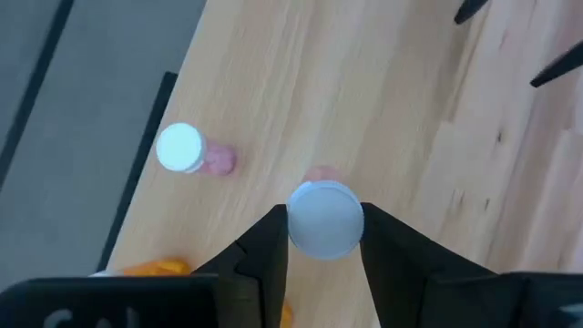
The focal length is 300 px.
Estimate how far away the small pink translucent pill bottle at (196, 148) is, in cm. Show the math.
Actual size ≈ 2.2 cm
Edge pixels: (191, 172), (200, 132)
Size in pixels = √((200 - 191)² + (172 - 132)²) = 41 px
Distance from the camera = focal length × actual size / size in pixels = 300 × 2.2 / 41 = 16.1 cm
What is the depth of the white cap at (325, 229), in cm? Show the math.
Actual size ≈ 2.6 cm
Edge pixels: (323, 180), (327, 258)
Size in pixels = √((327 - 323)² + (258 - 180)²) = 78 px
Distance from the camera = focal length × actual size / size in pixels = 300 × 2.6 / 78 = 10.0 cm
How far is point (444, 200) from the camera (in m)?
0.331
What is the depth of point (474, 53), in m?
0.342
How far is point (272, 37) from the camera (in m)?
0.222
